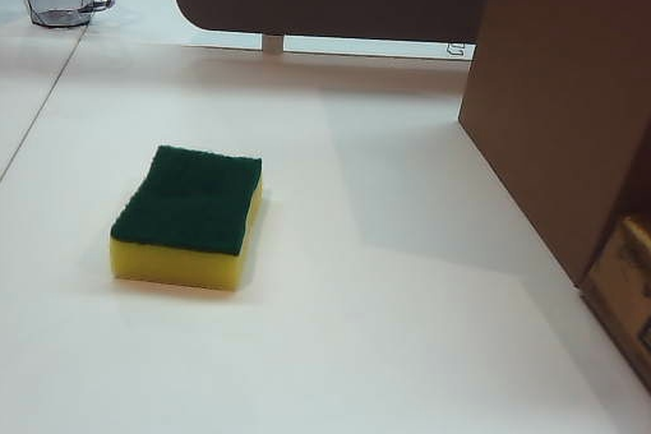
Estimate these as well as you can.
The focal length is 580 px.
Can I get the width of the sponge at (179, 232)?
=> 70 mm.
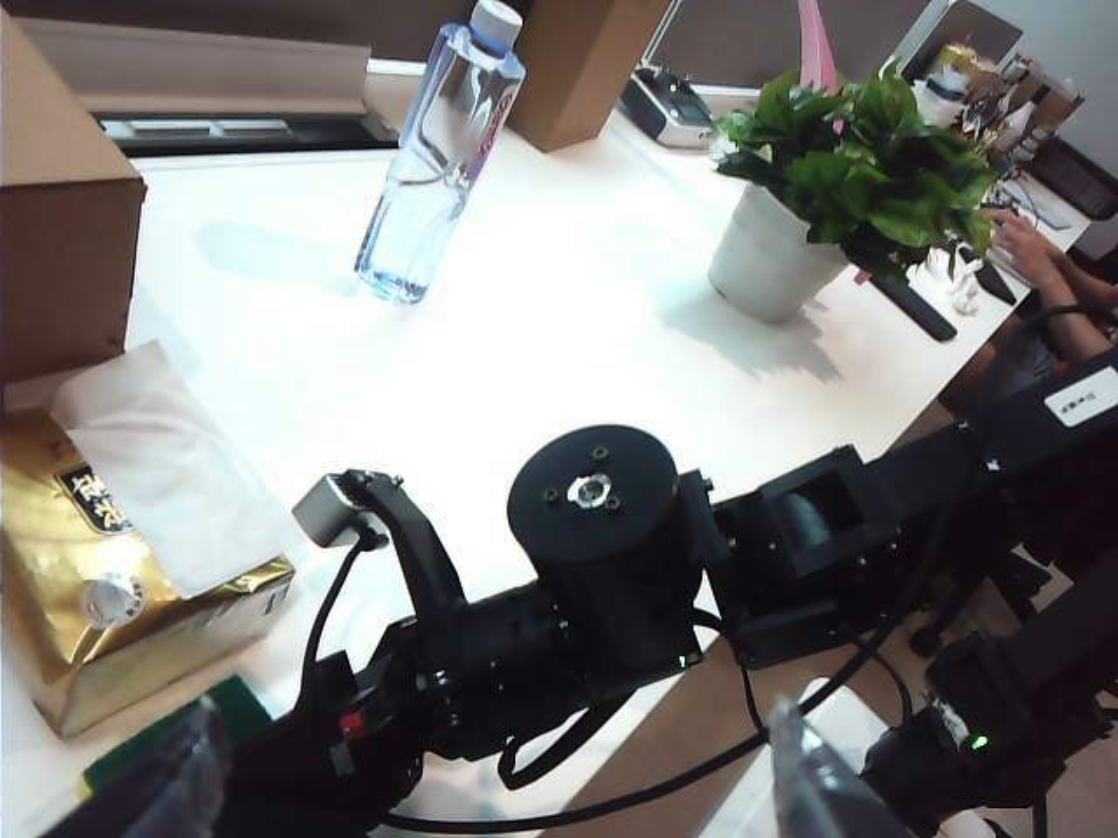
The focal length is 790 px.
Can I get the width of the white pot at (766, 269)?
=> 123 mm.
